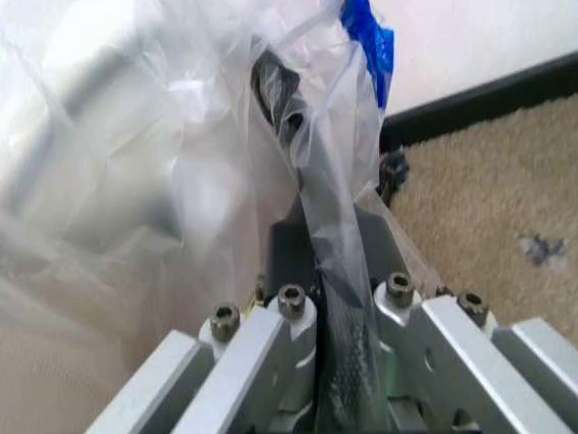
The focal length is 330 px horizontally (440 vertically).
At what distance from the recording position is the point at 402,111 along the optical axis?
463 millimetres

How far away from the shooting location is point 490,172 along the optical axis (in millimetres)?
436

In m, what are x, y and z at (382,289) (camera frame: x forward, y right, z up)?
(0.094, 0.026, -0.015)

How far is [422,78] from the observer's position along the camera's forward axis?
42.8 centimetres

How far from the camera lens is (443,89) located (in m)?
0.44

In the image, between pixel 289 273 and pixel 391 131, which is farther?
pixel 391 131

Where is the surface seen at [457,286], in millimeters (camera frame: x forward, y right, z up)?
(399, 199, -62)

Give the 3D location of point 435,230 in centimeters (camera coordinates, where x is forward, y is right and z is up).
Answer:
(43.7, 18.9, -1.3)

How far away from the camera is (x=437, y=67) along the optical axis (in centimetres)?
41.7

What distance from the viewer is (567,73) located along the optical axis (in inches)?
16.19

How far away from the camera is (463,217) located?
42.9 cm

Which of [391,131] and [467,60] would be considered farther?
[391,131]

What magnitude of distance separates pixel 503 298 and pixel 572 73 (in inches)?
9.06

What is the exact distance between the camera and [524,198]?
408 mm

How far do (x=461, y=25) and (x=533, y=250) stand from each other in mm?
209

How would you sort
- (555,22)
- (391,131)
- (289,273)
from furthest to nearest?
(391,131) > (555,22) > (289,273)

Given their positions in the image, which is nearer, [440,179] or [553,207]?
[553,207]

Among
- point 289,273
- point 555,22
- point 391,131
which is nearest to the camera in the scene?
point 289,273

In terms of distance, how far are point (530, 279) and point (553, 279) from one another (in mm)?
21

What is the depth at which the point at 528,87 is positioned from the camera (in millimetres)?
426

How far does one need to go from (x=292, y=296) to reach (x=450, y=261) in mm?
378

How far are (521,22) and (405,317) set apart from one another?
415mm

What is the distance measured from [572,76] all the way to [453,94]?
136 millimetres
